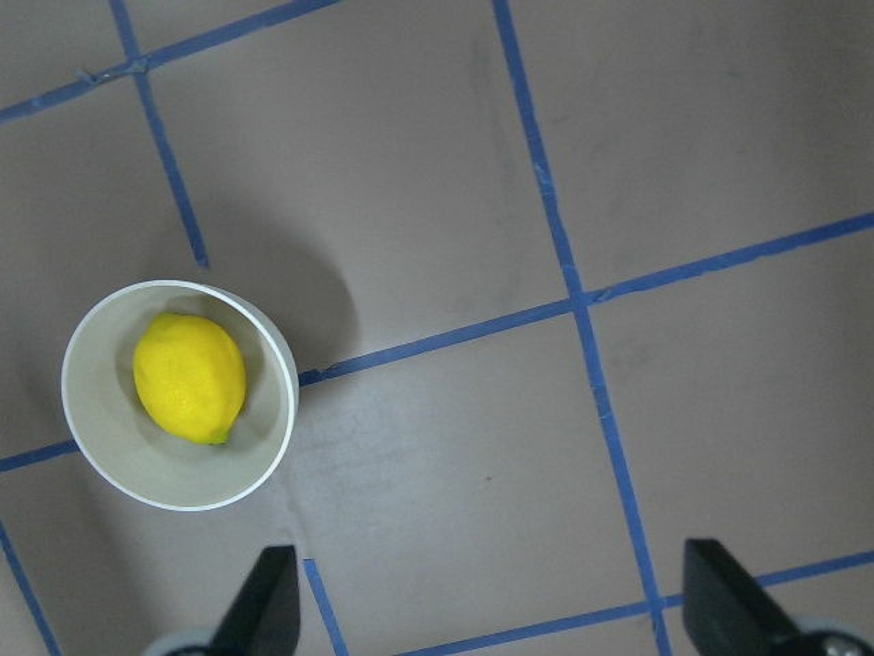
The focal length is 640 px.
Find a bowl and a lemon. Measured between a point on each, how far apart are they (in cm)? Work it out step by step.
Bowl: pixel (168, 472), depth ~ 43.3 cm
Lemon: pixel (189, 372), depth ~ 40.3 cm
Gap in the image plane ~ 7.5 cm
Depth gap = 43.3 - 40.3 = 3.0 cm
Distance = sqrt(gap in the image plane**2 + depth gap**2) = sqrt(7.5**2 + 3.0**2) = 8.1 cm
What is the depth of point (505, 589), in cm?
48.3
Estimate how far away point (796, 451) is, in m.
0.445
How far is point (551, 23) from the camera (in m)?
0.401
